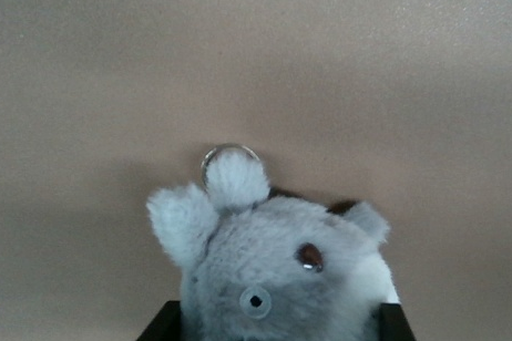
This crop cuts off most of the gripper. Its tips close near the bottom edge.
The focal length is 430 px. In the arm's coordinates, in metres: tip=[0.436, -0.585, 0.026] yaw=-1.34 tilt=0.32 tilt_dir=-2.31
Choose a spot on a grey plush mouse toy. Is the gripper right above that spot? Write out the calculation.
Grey plush mouse toy: pixel (287, 278)
Spot straight below the gripper: (282, 335)
Error right in the picture ≈ 0.001 m
Error up in the picture ≈ 0.037 m
Picture right, in the arm's axes = (cos(yaw), sin(yaw)) = (cos(-1.34), sin(-1.34)) = (0.229, -0.973)
Picture up, in the arm's axes = (-sin(yaw), cos(yaw)) = (0.973, 0.229)
Move = error right × picture right + error up × picture up = 0.001 × (0.229, -0.973) + 0.037 × (0.973, 0.229) = (0.036, 0.007) m
Goal = tip + move = (0.436, -0.585) + (0.036, 0.007) = (0.472, -0.578) m
Length of the move = √(0.036² + 0.007²) = 0.037 m
Lined up (within 0.02 m)? 0.037 ≥ 0.02, so no
